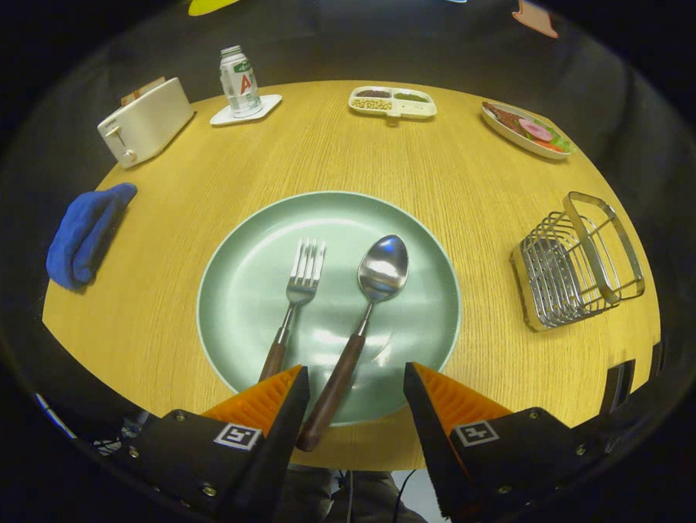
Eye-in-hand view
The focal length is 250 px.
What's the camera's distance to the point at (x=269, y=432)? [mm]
72 mm
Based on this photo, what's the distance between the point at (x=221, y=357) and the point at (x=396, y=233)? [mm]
181 mm
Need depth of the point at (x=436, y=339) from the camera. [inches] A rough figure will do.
7 in
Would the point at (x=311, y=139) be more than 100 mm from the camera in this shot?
Yes
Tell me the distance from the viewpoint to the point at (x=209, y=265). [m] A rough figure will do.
0.18 m
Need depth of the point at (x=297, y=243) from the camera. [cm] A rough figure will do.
22 cm
